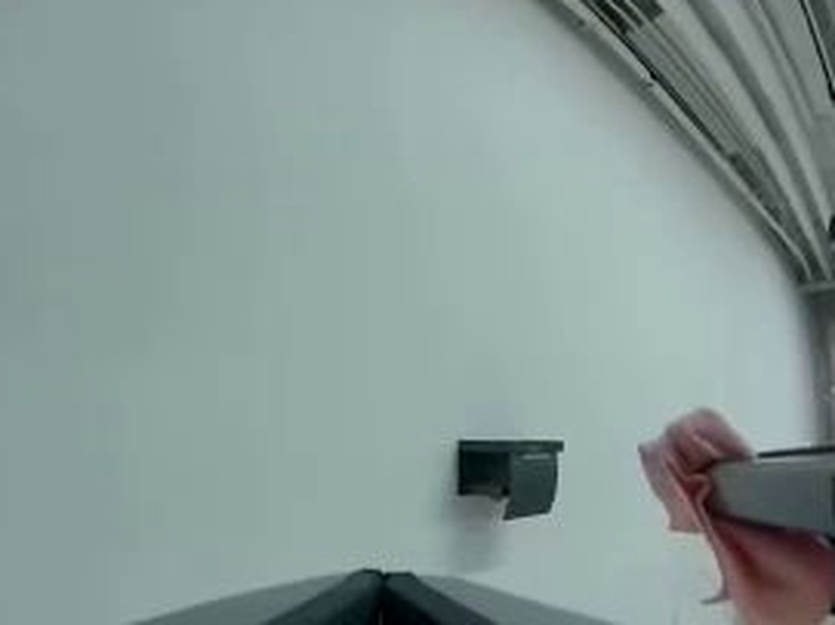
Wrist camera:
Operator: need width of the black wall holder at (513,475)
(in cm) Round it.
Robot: 18 cm
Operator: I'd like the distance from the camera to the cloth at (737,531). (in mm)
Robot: 166 mm
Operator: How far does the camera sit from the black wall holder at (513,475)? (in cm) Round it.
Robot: 73 cm
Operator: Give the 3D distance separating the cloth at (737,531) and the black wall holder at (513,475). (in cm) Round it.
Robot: 59 cm
